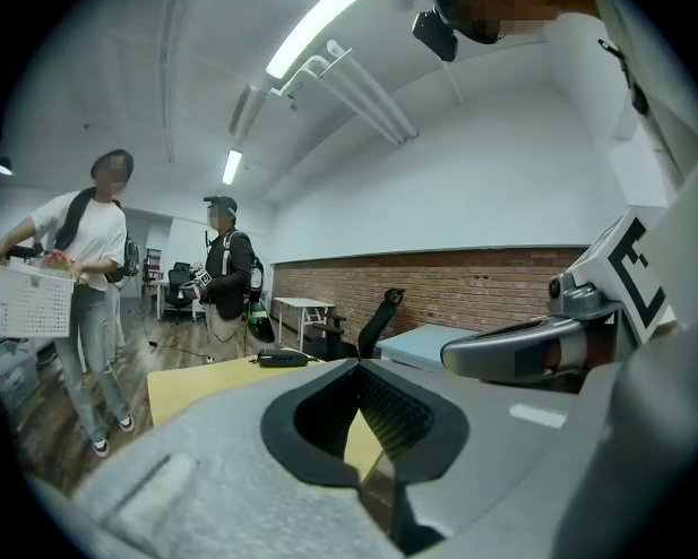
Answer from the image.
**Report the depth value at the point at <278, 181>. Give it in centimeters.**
334.6 cm.

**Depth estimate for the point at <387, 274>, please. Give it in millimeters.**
1855 mm.

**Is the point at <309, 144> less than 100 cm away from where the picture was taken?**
No.

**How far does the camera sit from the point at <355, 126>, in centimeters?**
185.8 cm.

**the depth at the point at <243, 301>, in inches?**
43.5 in.

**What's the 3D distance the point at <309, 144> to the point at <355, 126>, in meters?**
0.856 m.

